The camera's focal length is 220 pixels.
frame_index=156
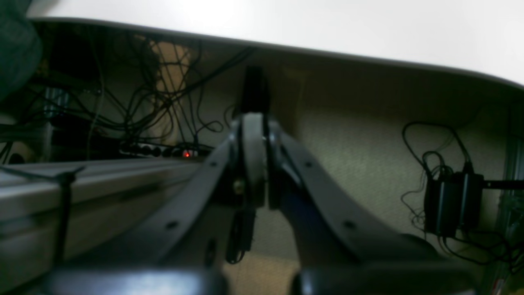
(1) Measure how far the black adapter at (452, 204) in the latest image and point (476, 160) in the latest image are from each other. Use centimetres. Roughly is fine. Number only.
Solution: 21
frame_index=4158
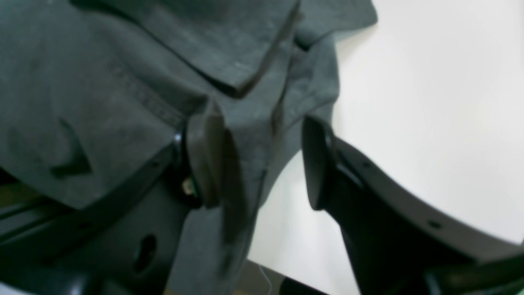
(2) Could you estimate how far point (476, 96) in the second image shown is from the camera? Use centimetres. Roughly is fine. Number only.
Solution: 17
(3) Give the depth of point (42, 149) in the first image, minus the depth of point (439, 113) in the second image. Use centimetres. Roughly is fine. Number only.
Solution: 78
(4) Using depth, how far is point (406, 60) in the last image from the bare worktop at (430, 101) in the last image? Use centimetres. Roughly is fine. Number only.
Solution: 4
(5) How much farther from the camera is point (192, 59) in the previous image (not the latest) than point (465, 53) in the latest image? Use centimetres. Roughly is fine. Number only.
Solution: 76
